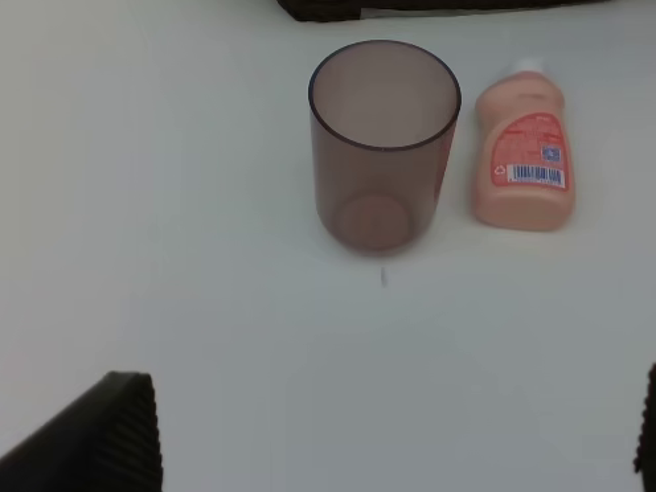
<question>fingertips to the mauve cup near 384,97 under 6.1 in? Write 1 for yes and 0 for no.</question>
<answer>0</answer>
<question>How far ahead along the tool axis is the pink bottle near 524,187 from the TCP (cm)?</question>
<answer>around 28.2 cm</answer>
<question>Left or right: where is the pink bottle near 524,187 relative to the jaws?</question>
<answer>right</answer>
